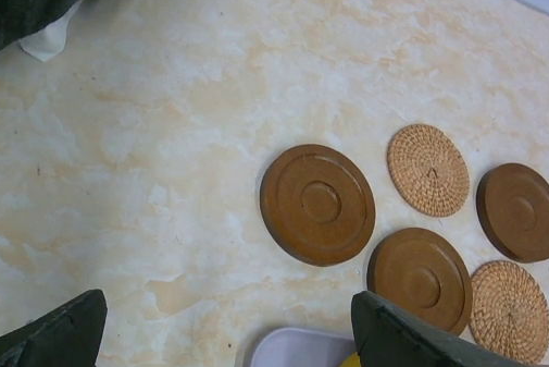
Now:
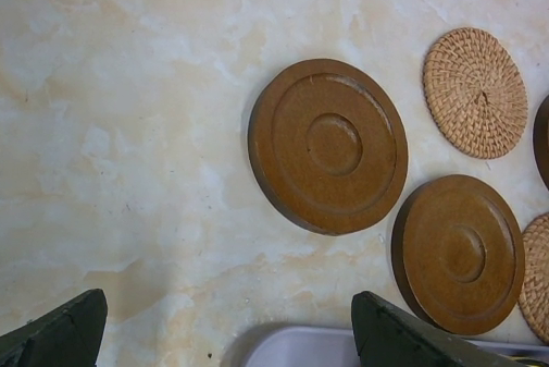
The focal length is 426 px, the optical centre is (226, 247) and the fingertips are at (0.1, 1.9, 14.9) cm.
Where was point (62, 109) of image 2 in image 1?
[137, 173]
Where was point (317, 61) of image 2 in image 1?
[309, 146]
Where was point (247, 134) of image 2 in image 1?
[259, 193]
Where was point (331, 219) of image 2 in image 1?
[318, 254]
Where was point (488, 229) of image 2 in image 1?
[442, 269]
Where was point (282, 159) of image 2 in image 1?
[283, 211]
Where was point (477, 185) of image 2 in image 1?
[432, 236]
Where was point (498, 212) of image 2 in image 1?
[449, 257]
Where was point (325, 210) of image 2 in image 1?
[314, 247]
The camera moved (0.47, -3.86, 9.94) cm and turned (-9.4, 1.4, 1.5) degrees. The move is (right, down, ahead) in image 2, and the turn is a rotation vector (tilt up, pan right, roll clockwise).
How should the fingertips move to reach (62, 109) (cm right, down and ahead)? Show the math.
Match in image 1: (137, 173)
Lens distortion: small
Corrected for the turn = (137, 173) rotated by (9.4, -1.4, -1.5) degrees = (119, 100)
Disparity in x = 119 - 62 = 57 px
Pixels from centre = 119 - 226 = -107 px
Depth = (focal length * move right - pixels from centre * move ahead) / disparity = (426 * 0.47 - (-107) * 9.94) / 57 = (200.22 - (-1063.58)) / 57 = 1263.8 / 57 = 22.2 cm
Right of the camera = (x - centre x) * depth / focal length = (62 - 226) * 22.2 / 426 = -8.5 cm
Down from the camera = (y - centre y) * depth / focal length = (109 - 247) * 22.2 / 426 = -7.2 cm
Offset = (right, down, depth) - fingertips = (-8.5, -7.2, 22.2) - (0.1, 1.9, 14.9) = (-8.6, -9.1, 7.3) cm
Would the fingertips close on that exact spot? no
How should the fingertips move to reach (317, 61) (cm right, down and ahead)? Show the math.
Match in image 1: (309, 146)
Lens distortion: small, but there's too little parallax to triangulate reliably
Estimated depth: about 26.1 cm
Right of the camera: about 5.7 cm
Down from the camera: about -11.5 cm
Offset = (right, down, depth) - fingertips = (5.7, -11.5, 26.1) - (0.1, 1.9, 14.9) = (5.6, -13.4, 11.2) cm
Would the fingertips close on that exact spot? no
